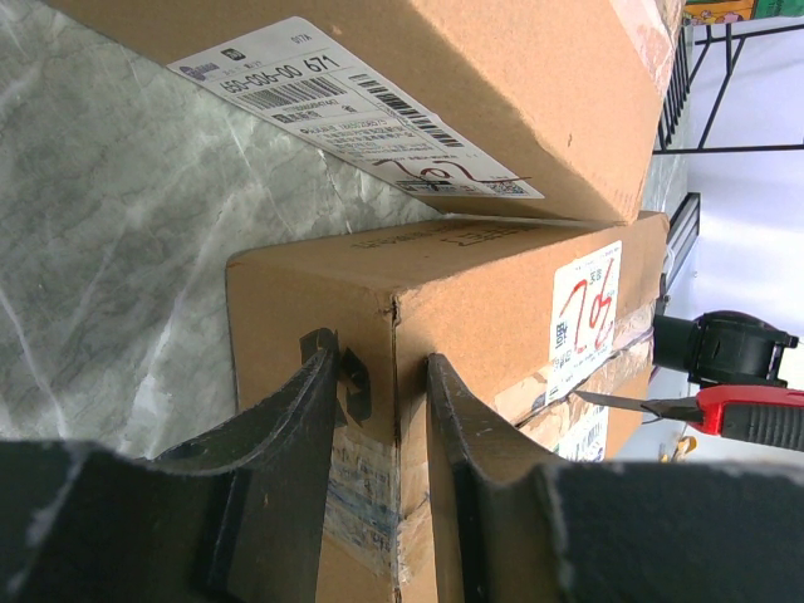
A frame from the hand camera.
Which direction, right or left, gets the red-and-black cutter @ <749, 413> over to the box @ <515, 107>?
left

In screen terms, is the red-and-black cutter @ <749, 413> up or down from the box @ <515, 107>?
down

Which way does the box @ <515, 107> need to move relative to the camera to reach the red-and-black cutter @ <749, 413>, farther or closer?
farther

